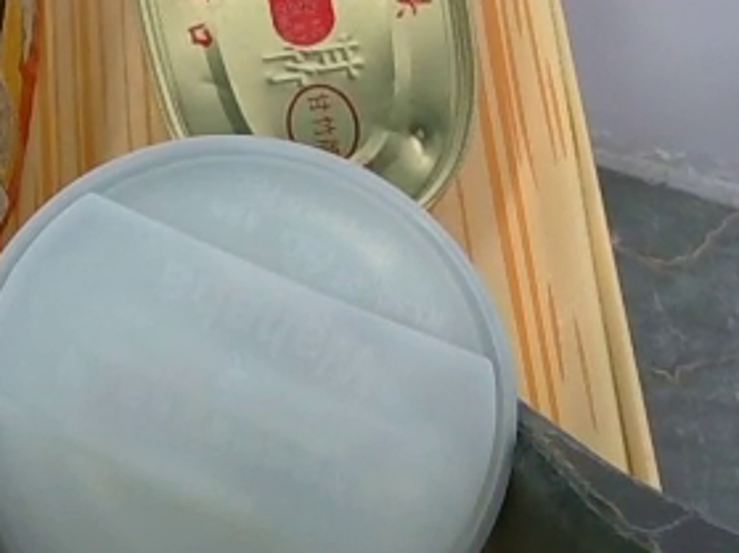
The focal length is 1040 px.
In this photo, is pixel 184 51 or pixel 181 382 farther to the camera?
pixel 184 51

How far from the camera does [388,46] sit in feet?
0.740

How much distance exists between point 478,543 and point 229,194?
0.168 ft

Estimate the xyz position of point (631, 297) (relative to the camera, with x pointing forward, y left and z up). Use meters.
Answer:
(0.586, -0.142, -0.012)

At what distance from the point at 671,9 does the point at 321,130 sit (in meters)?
0.329

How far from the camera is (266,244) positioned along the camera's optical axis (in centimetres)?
12.4

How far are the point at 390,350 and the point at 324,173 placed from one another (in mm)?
24

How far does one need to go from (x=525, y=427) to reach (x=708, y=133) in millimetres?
482

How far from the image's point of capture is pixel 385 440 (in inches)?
4.67

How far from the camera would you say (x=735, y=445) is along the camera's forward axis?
1.832ft

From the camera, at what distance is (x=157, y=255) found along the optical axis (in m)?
0.122

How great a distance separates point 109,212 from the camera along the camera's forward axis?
0.123 metres

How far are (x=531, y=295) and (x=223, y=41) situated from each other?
0.304 feet

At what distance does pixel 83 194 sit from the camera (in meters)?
0.124

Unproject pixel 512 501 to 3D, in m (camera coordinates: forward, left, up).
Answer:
(0.124, -0.017, -0.027)

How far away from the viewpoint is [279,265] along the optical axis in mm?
123

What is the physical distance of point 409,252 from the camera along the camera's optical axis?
12.8cm

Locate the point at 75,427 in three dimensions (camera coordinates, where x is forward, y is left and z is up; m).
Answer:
(0.115, 0.034, -0.017)

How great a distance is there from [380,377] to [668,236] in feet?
1.672

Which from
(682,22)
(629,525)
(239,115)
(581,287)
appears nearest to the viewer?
(629,525)

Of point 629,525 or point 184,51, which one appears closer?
point 629,525

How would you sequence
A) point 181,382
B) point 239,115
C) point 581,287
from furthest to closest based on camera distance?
point 581,287, point 239,115, point 181,382

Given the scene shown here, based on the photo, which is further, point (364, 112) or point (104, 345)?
point (364, 112)
